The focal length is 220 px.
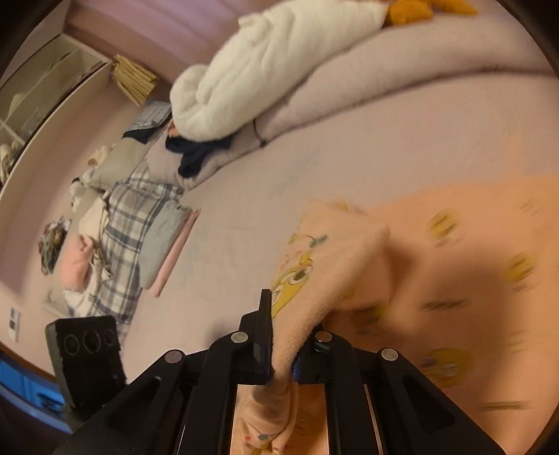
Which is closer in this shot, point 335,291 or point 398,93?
point 335,291

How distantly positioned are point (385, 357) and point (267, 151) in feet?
1.410

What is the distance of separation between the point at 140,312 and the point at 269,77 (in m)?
0.706

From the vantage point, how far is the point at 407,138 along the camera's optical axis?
7.50 inches

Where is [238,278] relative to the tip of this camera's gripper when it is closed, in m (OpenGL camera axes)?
(-0.056, -0.013, -0.157)

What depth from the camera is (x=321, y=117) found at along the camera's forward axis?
329 mm

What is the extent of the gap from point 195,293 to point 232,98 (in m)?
0.356

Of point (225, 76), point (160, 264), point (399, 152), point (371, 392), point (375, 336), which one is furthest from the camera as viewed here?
point (160, 264)

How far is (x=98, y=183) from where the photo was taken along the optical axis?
0.836 m

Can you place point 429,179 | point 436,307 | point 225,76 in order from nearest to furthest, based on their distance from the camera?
point 436,307 < point 429,179 < point 225,76

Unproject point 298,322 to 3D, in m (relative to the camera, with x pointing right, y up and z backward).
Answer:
(0.007, -0.031, -0.077)

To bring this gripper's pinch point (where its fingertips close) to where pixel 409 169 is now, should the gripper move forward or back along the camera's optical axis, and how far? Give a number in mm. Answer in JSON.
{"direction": "forward", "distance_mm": 48}

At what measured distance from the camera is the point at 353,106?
0.283 metres

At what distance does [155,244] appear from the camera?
19.67 inches

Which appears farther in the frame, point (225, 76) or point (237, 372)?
point (225, 76)

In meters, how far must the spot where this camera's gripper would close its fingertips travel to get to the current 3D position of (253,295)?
0.129

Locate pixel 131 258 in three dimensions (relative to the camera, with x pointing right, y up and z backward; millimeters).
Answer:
(-515, -59, -622)

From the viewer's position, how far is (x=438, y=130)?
0.162 m

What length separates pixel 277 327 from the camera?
83 millimetres

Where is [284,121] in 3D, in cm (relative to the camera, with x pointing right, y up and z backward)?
(1.0, 23.1, -37.1)

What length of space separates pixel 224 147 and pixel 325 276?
0.509 meters

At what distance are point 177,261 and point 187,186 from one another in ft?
1.115

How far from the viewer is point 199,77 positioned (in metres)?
0.364

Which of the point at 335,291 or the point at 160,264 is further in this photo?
the point at 160,264

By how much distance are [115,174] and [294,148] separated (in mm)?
1013

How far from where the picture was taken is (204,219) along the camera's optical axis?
1.568 ft

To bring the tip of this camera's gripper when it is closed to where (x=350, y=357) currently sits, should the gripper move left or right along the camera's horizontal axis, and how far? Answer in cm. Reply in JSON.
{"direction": "right", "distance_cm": 2.4}
